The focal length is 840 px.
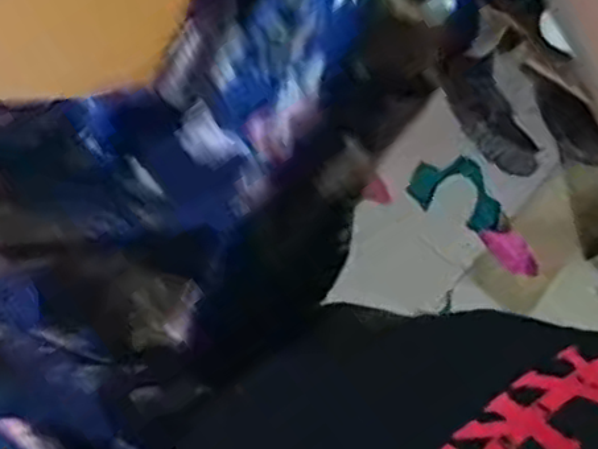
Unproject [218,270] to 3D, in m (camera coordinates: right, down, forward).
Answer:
(-0.053, 0.028, 0.524)

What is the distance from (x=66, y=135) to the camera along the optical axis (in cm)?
57.2

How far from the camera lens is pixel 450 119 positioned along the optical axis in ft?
4.640

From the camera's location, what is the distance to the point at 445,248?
1.433 m

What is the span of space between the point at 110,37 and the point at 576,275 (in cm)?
84.3

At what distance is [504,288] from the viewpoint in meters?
1.419

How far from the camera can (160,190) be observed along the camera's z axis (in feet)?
1.903

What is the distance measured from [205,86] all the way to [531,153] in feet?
2.909

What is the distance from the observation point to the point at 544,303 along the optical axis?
4.629ft

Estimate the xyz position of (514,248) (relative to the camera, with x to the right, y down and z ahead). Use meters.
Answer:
(0.335, 0.036, 1.410)

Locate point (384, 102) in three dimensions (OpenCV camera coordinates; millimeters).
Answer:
(49, -74, 512)

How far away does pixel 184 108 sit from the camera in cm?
59.0

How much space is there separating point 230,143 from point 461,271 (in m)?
0.921

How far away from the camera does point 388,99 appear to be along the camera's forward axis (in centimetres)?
51.1

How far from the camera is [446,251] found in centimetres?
143.2
